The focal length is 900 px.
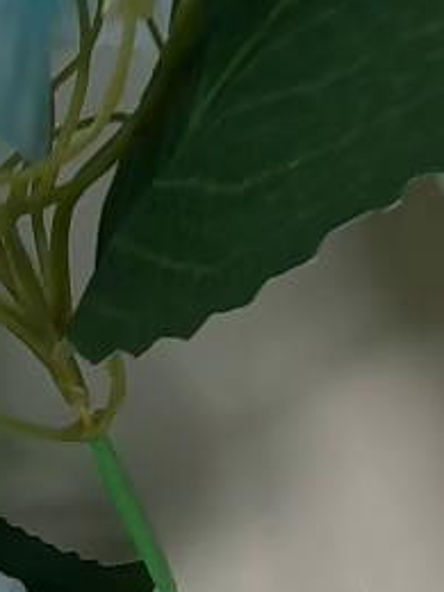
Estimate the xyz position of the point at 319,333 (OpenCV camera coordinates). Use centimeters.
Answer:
(1.9, 0.8, 17.4)

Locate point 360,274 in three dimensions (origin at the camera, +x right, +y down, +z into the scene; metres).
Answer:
(0.026, -0.004, 0.172)

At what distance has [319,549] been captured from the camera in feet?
0.581

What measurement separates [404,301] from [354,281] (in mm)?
10

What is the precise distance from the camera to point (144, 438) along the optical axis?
180mm

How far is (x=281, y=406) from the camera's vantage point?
0.577ft

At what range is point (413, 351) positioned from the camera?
0.565 ft

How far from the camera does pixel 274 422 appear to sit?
0.176 m

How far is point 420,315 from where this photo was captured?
17.1 centimetres

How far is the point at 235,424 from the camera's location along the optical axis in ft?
0.582

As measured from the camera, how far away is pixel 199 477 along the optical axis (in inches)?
7.06

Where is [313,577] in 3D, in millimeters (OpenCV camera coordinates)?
(19, 58, 178)

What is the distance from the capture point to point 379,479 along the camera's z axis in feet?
0.573
